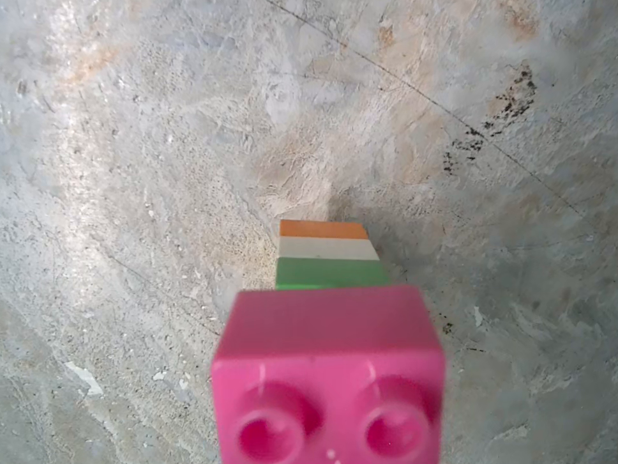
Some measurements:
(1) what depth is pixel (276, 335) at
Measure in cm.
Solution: 6.2 centimetres
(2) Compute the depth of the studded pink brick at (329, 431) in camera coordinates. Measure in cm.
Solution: 6.0 centimetres
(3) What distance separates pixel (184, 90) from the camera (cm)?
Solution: 18.9 centimetres
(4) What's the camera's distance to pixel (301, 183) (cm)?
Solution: 20.3 centimetres
